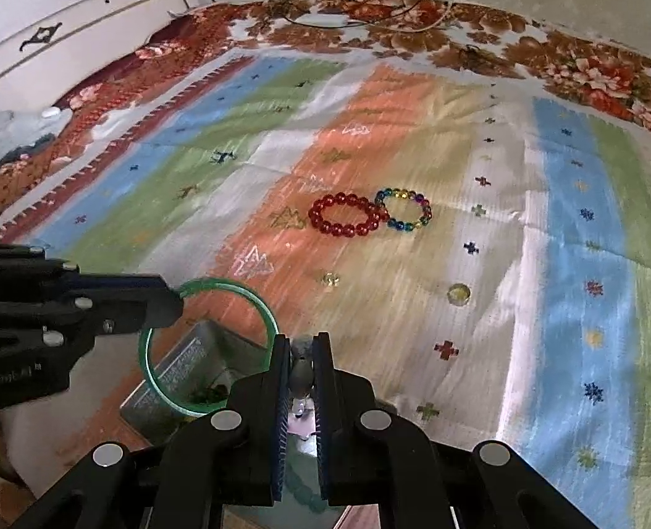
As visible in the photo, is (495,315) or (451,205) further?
(451,205)

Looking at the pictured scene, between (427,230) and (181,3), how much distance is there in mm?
1272

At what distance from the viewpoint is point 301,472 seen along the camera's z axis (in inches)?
8.94

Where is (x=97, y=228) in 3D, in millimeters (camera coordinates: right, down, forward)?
(-284, -45, 414)

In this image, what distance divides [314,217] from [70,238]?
1.030ft

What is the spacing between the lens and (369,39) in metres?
0.809

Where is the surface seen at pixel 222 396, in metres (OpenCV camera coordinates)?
(-0.075, 0.097, 0.260)

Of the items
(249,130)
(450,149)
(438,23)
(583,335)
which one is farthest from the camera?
(438,23)

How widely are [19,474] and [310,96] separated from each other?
2.161 ft

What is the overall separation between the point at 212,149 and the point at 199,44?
59.7 centimetres

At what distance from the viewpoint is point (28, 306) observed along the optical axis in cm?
9.9

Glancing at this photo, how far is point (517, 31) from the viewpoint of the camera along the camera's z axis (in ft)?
2.431

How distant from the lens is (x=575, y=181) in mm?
425

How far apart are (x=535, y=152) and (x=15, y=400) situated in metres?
0.586

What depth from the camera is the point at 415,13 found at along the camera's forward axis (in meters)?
0.852

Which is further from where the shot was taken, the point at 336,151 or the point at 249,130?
the point at 249,130

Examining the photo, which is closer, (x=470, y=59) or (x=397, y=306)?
(x=397, y=306)

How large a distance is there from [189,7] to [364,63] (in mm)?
843

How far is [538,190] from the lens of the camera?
1.346 feet

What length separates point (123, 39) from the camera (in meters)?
0.897

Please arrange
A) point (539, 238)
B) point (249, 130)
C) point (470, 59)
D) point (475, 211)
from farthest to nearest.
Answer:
point (470, 59) > point (249, 130) > point (475, 211) > point (539, 238)

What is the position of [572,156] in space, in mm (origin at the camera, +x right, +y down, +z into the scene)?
(374, -160, 468)

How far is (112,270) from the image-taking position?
359mm
